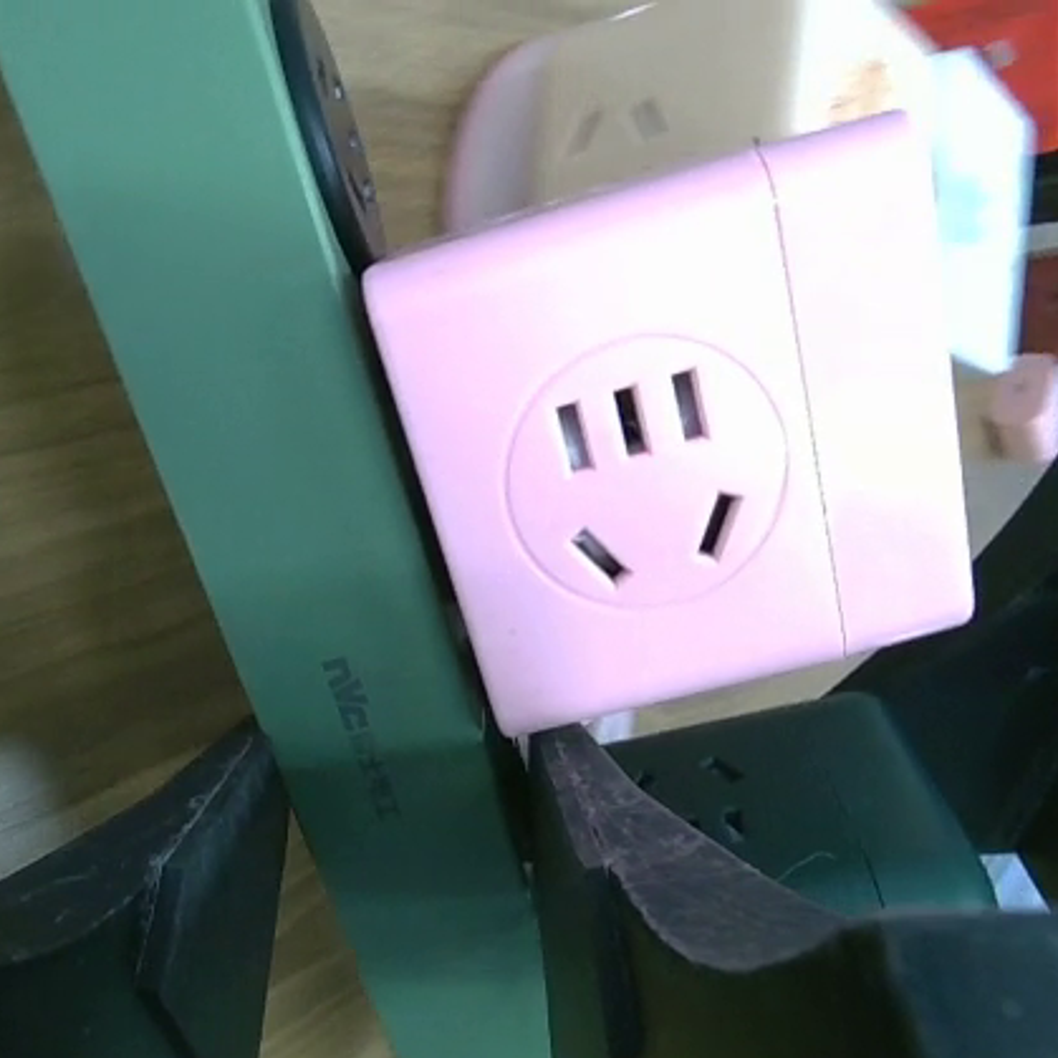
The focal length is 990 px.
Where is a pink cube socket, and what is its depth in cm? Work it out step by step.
Position in the image: (675, 385)
Opposite edges: (429, 508), (944, 361)
Size in the image = √((944 - 429)² + (508 - 361)²) = 536 px
Actual size ≈ 5.9 cm
Distance from the camera = focal length × actual size / size in the image = 990 × 5.9 / 536 = 10.9 cm
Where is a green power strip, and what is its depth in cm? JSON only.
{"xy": [175, 152], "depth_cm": 10.2}
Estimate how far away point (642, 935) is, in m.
0.069
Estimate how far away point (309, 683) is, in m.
0.125
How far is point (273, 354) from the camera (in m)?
0.110
